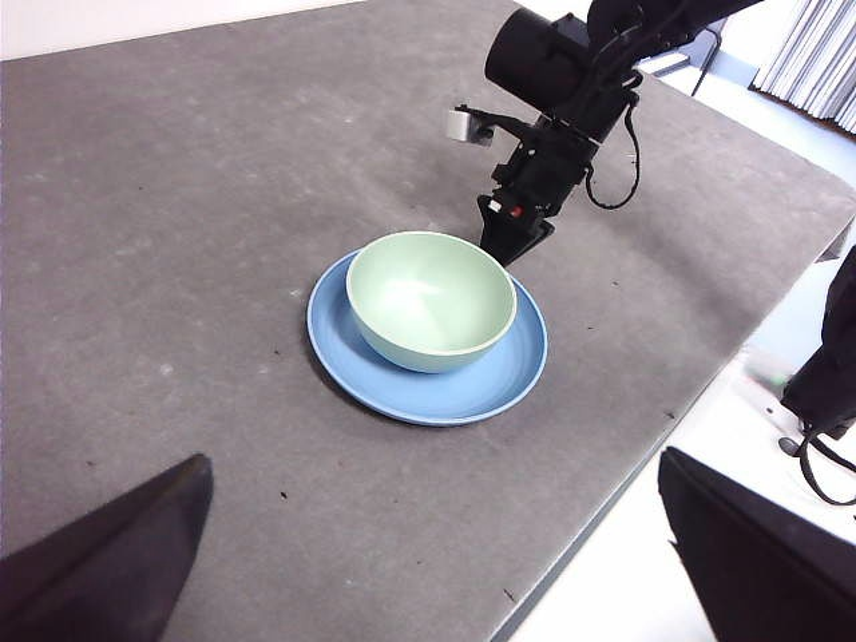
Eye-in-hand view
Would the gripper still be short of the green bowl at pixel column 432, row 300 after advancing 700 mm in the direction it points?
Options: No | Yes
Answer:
No
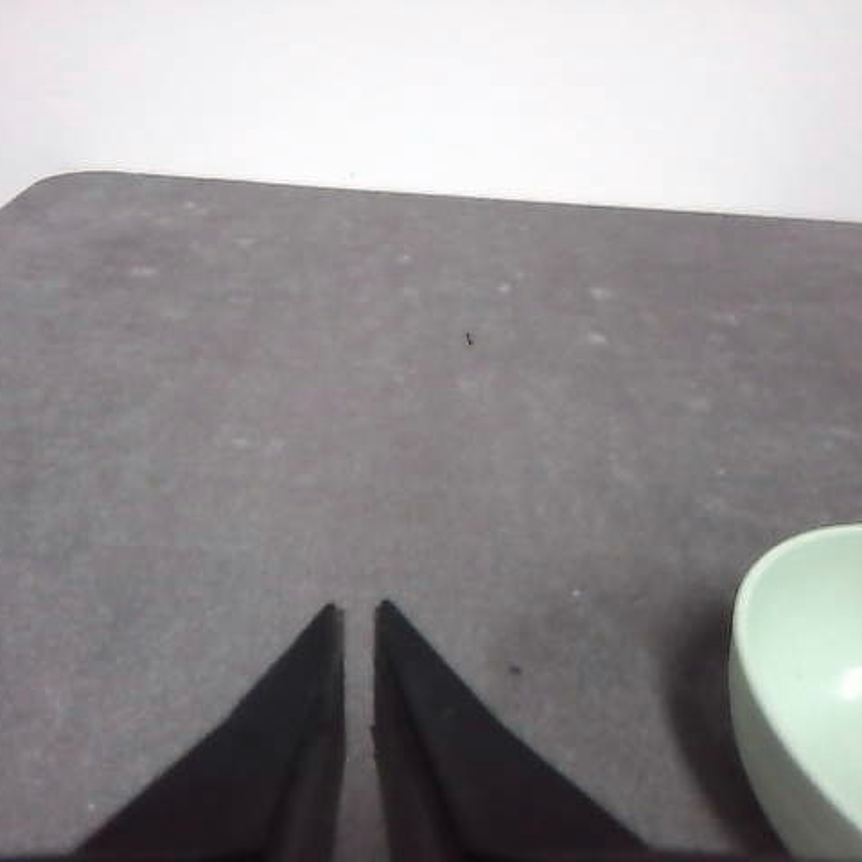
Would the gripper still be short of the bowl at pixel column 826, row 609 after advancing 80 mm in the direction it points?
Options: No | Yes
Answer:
Yes
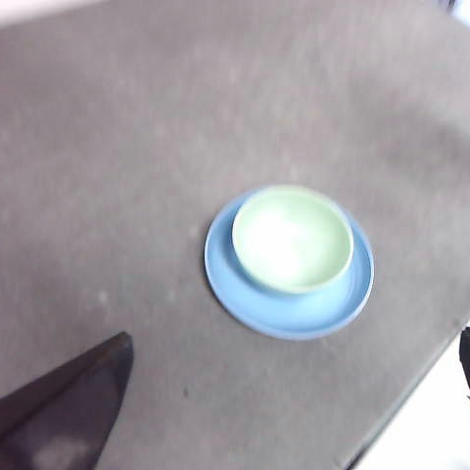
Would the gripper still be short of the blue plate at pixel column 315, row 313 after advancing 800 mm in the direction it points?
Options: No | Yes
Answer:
No
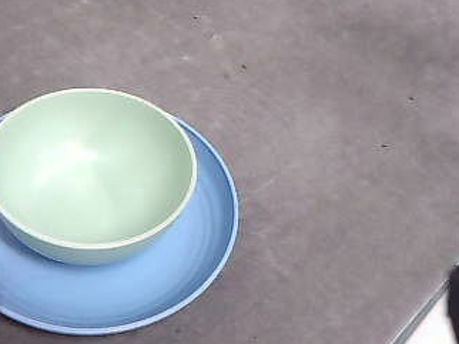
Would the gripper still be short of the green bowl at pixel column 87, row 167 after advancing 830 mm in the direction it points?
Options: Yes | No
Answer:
No
